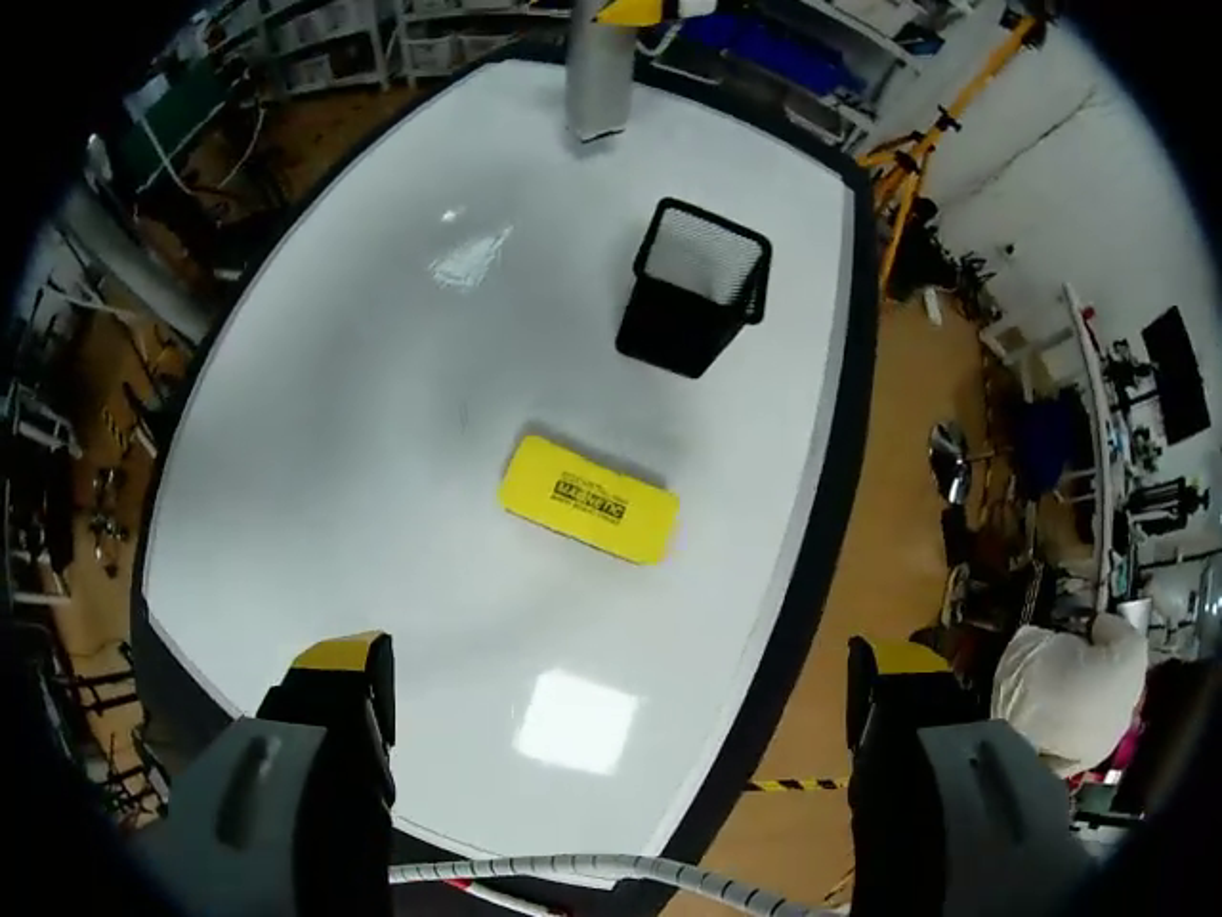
Operator: What does the yellow eraser measure lengthwise?
Robot: 113 millimeters
Operator: Determine whether the yellow eraser is wider than 70 millimeters.
Robot: No
